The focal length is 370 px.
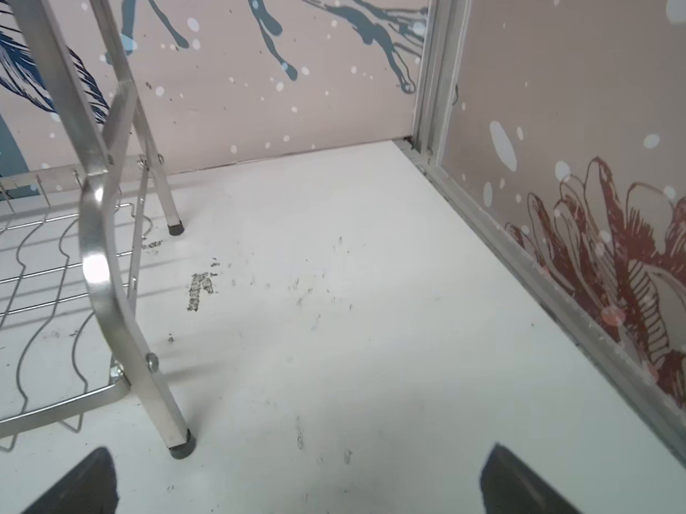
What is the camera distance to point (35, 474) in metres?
0.213

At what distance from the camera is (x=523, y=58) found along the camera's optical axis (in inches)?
15.86

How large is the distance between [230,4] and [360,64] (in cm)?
18.3

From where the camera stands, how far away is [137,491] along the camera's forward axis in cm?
21.2

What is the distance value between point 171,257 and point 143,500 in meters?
0.212

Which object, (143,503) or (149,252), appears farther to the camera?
(149,252)

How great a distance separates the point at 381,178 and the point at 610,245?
24.0 cm

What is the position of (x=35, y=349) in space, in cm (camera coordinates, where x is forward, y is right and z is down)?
(27.7, -25.3, 7.1)

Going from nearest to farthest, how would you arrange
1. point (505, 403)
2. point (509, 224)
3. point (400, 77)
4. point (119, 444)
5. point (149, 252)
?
point (119, 444)
point (505, 403)
point (149, 252)
point (509, 224)
point (400, 77)

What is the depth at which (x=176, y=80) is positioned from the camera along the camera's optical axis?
0.458 meters

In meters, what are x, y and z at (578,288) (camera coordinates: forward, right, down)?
(0.394, 0.228, 0.028)

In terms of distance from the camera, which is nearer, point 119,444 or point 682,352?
point 119,444

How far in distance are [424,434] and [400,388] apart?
0.033m

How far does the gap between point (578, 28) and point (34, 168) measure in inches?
24.78

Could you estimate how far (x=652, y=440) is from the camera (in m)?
0.257

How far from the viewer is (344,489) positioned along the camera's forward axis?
22.3 cm

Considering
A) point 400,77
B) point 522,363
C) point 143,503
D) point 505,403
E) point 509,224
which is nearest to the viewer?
point 143,503

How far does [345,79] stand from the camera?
52.1cm

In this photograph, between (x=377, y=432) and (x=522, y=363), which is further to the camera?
(x=522, y=363)

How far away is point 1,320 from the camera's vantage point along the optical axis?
295mm

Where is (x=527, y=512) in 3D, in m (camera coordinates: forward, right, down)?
(0.081, 0.037, 0.049)

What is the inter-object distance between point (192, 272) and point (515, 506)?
323 millimetres

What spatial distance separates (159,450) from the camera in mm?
230
